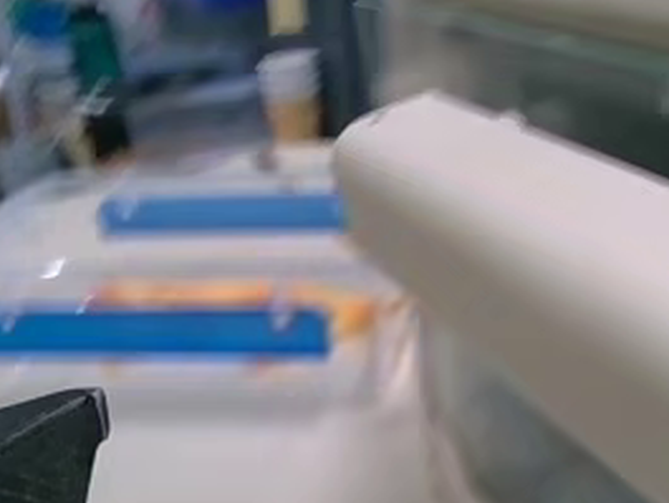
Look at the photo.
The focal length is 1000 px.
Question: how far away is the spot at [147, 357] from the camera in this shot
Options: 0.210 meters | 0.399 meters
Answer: 0.399 meters

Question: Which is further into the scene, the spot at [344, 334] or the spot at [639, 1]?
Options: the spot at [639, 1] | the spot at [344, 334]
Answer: the spot at [344, 334]

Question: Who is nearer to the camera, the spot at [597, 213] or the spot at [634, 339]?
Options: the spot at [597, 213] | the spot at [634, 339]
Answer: the spot at [634, 339]

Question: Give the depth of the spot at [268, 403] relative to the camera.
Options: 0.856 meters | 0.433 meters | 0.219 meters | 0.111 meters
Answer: 0.433 meters

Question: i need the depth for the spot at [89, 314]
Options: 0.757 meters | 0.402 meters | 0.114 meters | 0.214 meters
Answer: 0.402 meters

